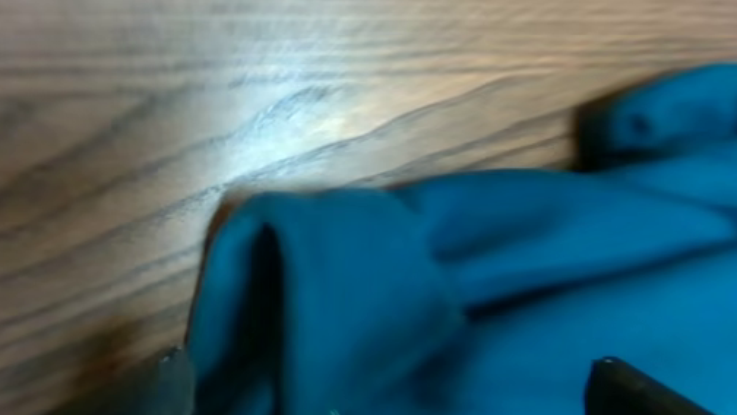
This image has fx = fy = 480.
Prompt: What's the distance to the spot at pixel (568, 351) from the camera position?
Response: It's 0.139 m away.

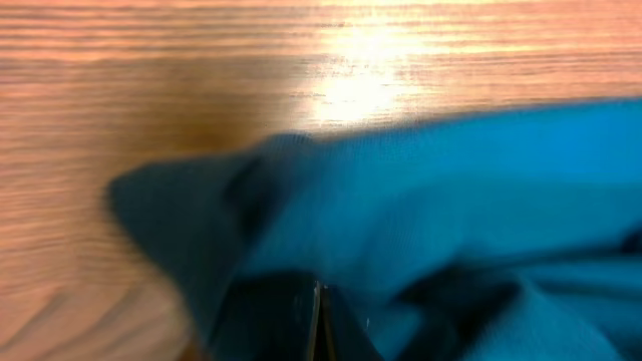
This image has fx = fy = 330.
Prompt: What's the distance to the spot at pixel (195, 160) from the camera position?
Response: It's 0.133 m away.

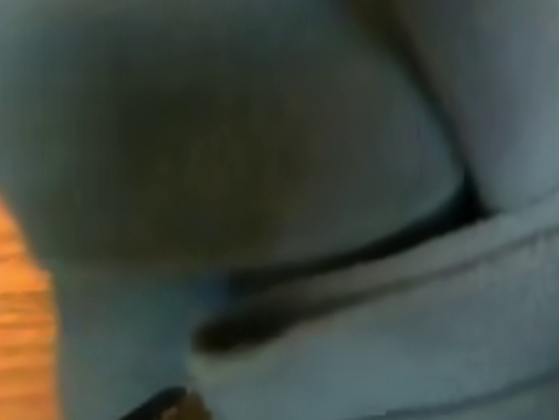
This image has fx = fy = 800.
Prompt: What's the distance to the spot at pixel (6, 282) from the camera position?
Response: It's 0.160 m away.

